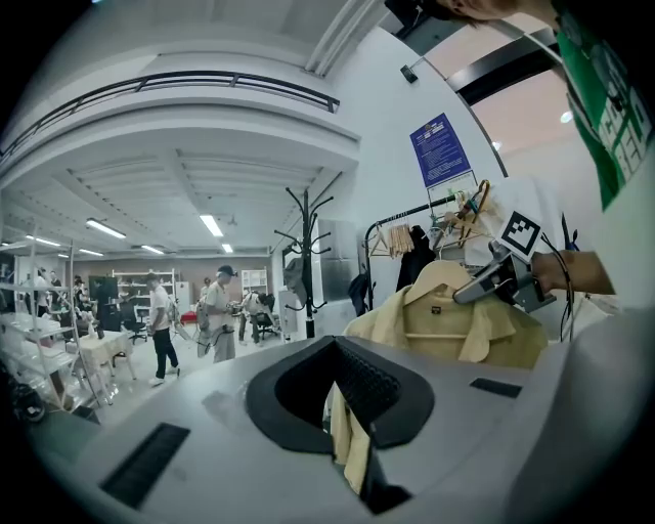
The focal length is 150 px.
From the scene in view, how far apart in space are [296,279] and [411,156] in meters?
1.14

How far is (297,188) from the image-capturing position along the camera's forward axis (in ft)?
7.66

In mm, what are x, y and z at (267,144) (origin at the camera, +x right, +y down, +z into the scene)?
(-532, -1013, 1101)

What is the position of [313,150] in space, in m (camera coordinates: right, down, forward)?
(-0.142, -1.019, 1.243)

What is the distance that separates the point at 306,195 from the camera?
0.91 m

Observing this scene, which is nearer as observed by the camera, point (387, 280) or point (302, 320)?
point (387, 280)

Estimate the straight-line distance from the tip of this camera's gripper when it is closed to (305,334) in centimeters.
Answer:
132.4

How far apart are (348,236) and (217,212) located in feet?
9.43

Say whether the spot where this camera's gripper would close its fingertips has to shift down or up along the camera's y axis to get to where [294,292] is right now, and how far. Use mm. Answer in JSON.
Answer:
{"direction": "down", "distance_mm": 117}

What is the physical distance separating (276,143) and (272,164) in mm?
660

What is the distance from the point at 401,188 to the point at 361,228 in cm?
52.5

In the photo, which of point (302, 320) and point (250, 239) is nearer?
point (302, 320)

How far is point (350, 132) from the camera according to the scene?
130.1 cm

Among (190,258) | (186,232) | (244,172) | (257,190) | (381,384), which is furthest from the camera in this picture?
(190,258)

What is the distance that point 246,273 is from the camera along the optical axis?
4462mm

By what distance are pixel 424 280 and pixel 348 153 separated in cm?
155.4

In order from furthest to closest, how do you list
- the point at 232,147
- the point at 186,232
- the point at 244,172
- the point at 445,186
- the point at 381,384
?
the point at 186,232, the point at 244,172, the point at 232,147, the point at 445,186, the point at 381,384

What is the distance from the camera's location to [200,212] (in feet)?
7.17

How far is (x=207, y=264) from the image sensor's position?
13.663ft

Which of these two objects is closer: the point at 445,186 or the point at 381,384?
the point at 381,384

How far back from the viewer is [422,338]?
0.897 ft

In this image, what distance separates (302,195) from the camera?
258.3 cm

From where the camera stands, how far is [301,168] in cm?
185.3

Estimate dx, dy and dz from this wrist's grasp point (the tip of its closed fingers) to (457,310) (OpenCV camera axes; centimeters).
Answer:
(23.9, 4.1, 12.9)

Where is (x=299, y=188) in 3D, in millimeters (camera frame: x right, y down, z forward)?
(-481, -1176, 2339)

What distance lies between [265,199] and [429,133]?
2541mm

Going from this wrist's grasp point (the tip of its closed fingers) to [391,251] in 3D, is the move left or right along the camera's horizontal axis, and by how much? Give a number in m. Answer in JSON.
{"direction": "right", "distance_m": 0.282}
